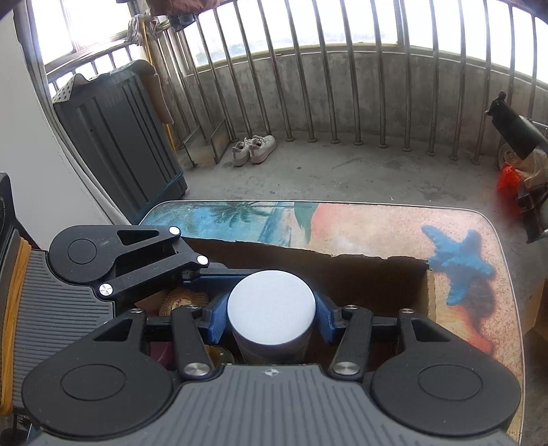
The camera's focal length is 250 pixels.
- How far is the spot at 155,185 away from the spot at 385,123?
[A] 136 cm
[B] 274 cm
- A
- Where along the depth axis is the spot at 197,59, counting from the camera?
[A] 74 cm
[B] 142 cm
- B
- Please compare the spot at 79,289 and the spot at 474,192 and say which is nearer to the camera.
[A] the spot at 79,289
[B] the spot at 474,192
- A
- What's the as-the-crow-flies distance from the spot at 252,93 to the spot at 79,289?
[A] 171 cm
[B] 79 cm
[C] 116 cm
[D] 252 cm
- A
- I'd like the distance from the camera to the spot at 461,271.
[A] 23 cm
[B] 5 cm
[C] 11 cm
[D] 51 cm
- A
- depth from camera for the spot at 385,123
[A] 67 cm
[B] 33 cm
[C] 136 cm
- C
